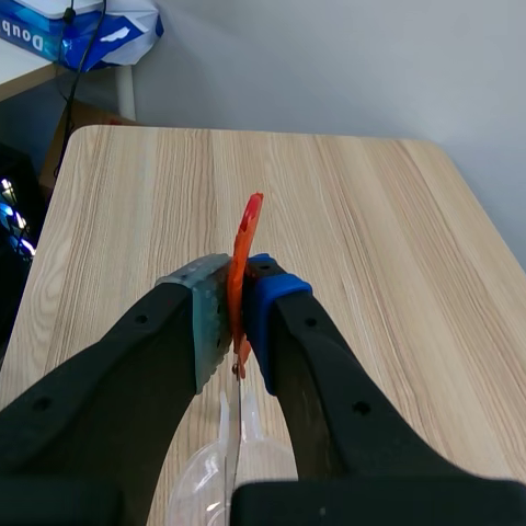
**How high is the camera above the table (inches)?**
14.9 inches.

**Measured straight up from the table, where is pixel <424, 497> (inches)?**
13.1 inches.

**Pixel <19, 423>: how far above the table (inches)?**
12.4 inches.

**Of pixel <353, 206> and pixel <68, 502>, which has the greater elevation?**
Pixel <68, 502>.

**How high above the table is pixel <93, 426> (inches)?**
12.2 inches.

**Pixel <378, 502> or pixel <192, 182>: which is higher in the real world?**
Pixel <378, 502>.

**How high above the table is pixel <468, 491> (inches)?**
13.1 inches.

